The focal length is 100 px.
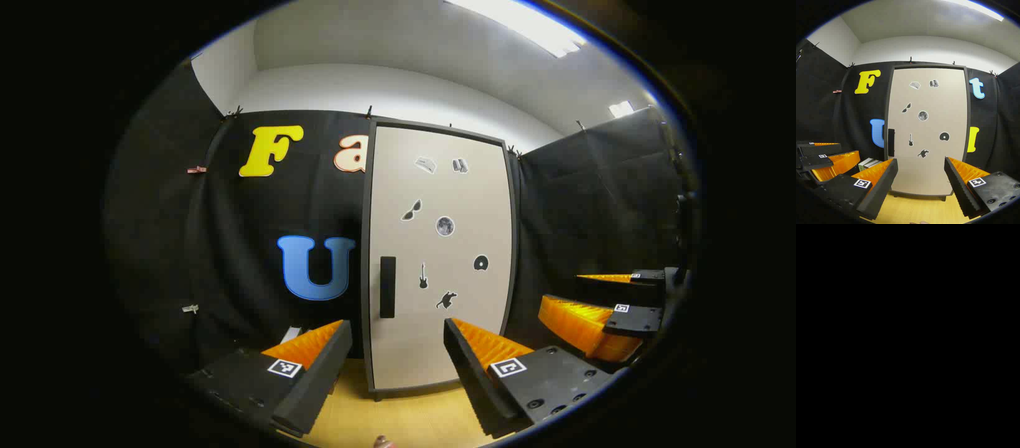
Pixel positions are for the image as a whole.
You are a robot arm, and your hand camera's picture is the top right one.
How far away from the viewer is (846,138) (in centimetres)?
93.2

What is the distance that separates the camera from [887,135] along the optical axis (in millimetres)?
447

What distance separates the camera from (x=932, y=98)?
0.425 meters

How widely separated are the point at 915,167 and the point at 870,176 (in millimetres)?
381

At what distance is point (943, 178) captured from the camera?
13.90 inches

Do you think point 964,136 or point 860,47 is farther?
point 860,47

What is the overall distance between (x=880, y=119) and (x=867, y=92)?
355mm

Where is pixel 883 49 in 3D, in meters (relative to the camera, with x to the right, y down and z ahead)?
(-0.391, -1.051, 1.191)

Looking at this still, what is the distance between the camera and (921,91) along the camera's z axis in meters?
0.442

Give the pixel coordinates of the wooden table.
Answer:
[918,208]

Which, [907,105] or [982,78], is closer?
[907,105]

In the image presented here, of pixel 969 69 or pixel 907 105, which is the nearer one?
pixel 907 105

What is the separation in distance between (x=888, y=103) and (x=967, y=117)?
36.5 cm

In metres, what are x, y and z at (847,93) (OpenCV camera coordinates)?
(-0.713, -0.241, 0.998)

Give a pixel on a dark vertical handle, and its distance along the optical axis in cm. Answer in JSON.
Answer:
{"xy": [890, 142], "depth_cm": 43.2}

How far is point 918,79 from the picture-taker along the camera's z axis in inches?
17.93

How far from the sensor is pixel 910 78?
466mm

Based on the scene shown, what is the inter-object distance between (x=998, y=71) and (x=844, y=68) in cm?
227.7

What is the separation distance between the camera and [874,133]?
909mm
